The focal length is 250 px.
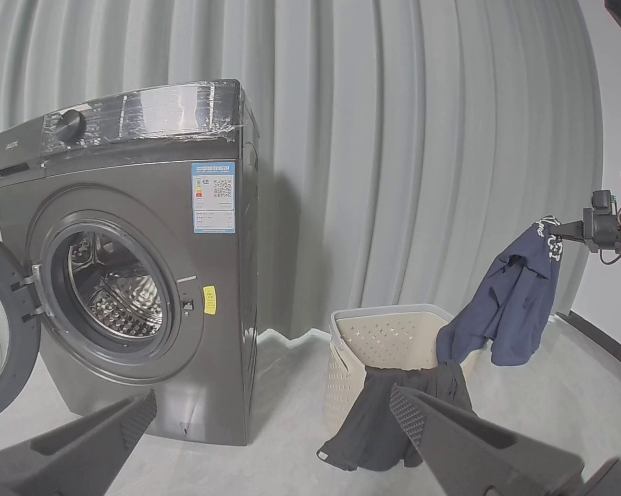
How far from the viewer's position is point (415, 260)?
1101 millimetres

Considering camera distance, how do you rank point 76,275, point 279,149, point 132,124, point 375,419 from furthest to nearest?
point 279,149, point 76,275, point 375,419, point 132,124

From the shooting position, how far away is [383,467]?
476 millimetres

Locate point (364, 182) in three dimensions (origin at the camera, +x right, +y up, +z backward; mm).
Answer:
(204, 243, -930)

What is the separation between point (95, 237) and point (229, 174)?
646 millimetres

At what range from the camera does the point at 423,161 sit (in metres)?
0.991

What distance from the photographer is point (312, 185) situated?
91.0cm

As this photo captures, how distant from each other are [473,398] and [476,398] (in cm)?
1.4

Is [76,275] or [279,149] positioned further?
[279,149]

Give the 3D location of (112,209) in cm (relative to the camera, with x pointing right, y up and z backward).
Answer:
(-34.2, 7.5, -35.2)

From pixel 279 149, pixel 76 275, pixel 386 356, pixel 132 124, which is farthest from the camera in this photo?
pixel 279 149

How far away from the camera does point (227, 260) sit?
395 mm

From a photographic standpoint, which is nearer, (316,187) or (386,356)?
(386,356)

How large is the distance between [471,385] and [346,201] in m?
0.911

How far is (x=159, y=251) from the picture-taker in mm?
385

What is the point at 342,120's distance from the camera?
91.4 centimetres

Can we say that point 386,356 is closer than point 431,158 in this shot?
Yes

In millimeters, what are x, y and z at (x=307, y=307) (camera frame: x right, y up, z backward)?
(-11, -254, -1061)

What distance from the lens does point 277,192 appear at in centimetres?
93.8

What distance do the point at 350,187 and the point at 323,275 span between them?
0.385 metres

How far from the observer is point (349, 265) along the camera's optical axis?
1.025 metres

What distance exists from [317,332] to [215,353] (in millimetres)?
768

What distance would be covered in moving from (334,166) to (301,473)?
1020 millimetres
